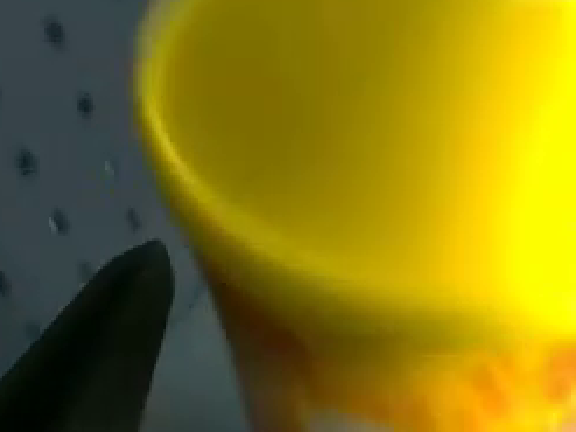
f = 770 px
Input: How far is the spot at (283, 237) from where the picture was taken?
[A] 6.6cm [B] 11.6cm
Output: A
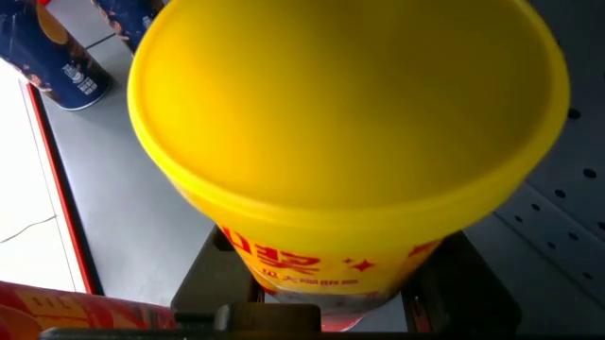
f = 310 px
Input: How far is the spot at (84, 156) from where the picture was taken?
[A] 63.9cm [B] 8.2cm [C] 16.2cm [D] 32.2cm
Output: D
